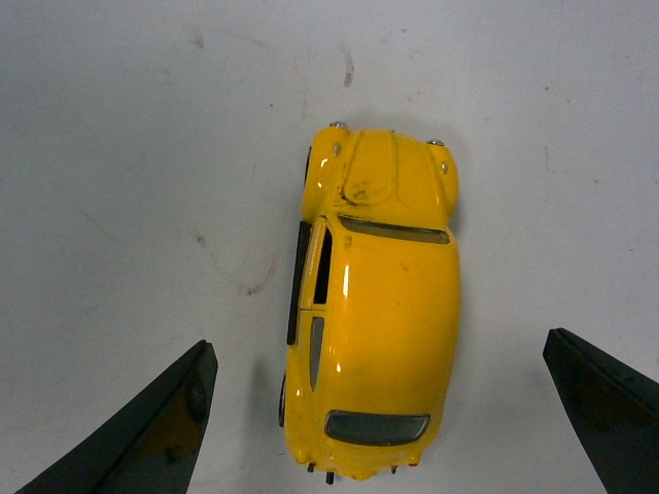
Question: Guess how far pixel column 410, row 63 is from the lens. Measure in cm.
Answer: 15.5cm

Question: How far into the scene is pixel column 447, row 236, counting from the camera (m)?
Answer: 0.108m

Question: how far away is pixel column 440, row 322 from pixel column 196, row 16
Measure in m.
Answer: 0.130m

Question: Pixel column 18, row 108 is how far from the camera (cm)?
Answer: 12.6cm

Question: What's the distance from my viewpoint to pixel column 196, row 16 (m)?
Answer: 0.141m

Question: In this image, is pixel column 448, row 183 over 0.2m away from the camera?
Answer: Nope

